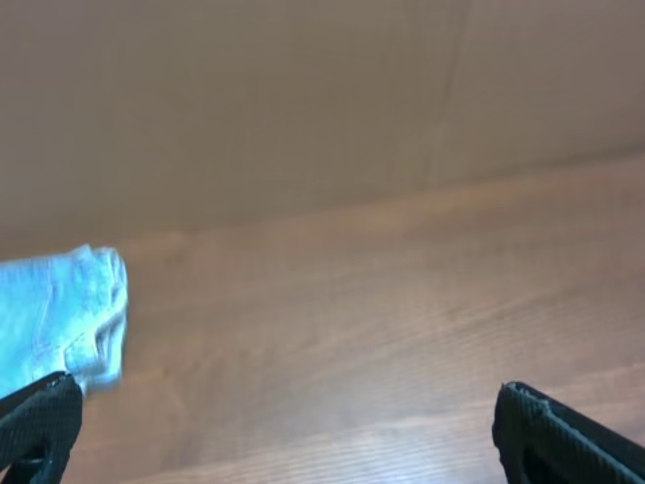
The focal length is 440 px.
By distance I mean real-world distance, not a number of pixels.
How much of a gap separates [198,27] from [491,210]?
504mm

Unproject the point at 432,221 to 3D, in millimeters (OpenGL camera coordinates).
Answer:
(168, 32, -692)

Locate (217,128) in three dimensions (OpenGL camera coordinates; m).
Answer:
(-0.142, 0.152, -0.575)

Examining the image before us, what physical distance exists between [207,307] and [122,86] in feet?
0.956

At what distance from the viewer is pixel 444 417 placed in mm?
458

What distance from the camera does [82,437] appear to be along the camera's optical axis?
43.5 centimetres

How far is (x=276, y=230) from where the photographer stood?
2.223 ft

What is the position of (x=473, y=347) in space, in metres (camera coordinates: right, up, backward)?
(0.175, -0.123, -0.521)

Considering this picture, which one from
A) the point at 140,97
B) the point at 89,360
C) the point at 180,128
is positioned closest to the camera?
the point at 89,360

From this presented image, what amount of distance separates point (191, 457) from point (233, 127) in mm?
402

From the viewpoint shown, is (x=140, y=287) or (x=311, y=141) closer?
(x=140, y=287)

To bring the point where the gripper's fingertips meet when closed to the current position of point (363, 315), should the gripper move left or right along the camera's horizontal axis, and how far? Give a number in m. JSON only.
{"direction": "right", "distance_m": 0.058}

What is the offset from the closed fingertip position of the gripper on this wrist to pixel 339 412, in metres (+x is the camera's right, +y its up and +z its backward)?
(0.025, -0.145, -0.366)

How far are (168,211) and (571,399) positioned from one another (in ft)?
1.858

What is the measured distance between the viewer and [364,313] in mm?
557

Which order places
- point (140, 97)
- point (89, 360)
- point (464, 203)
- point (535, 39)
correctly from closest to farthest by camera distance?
point (89, 360), point (140, 97), point (535, 39), point (464, 203)

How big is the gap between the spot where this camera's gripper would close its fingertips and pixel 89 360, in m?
0.433

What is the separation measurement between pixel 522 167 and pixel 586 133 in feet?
0.373

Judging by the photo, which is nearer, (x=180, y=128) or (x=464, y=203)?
(x=180, y=128)

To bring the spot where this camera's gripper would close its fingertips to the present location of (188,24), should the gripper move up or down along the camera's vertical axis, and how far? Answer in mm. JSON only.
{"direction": "up", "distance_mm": 277}

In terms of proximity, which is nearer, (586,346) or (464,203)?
(586,346)

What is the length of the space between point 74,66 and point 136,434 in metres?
0.411

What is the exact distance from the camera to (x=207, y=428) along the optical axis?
1.464ft

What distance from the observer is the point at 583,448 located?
7.1 centimetres

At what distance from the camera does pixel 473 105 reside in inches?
26.07

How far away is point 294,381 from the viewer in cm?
48.7

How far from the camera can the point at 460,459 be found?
428 millimetres
